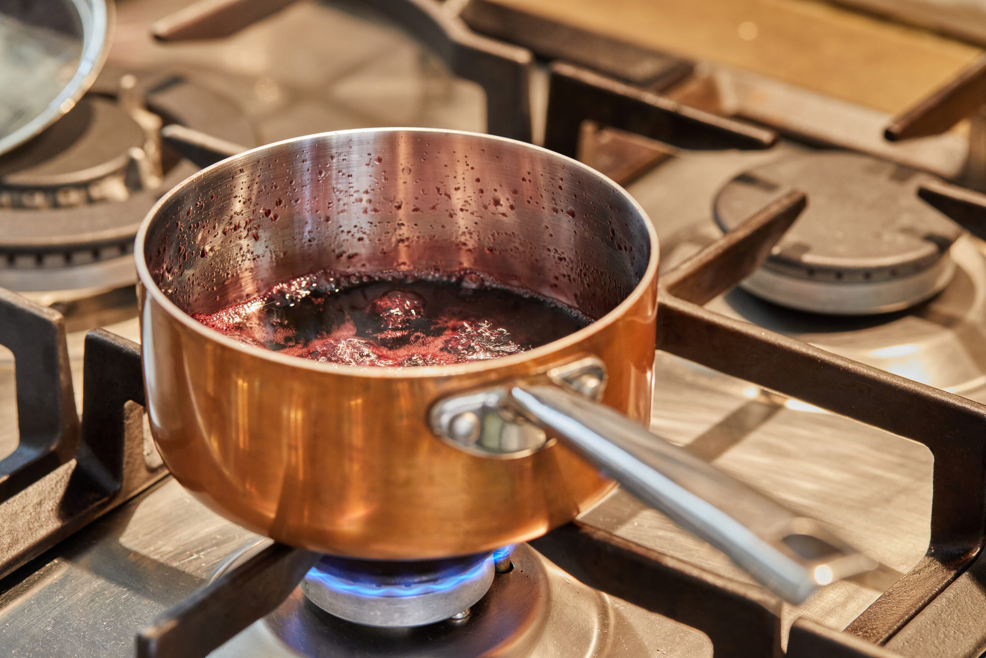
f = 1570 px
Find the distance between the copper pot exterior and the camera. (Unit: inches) about 17.5 inches
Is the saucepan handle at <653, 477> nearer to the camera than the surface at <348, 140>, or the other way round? the saucepan handle at <653, 477>
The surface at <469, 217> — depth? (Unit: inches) about 24.2 inches
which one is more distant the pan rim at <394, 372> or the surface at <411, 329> the surface at <411, 329>
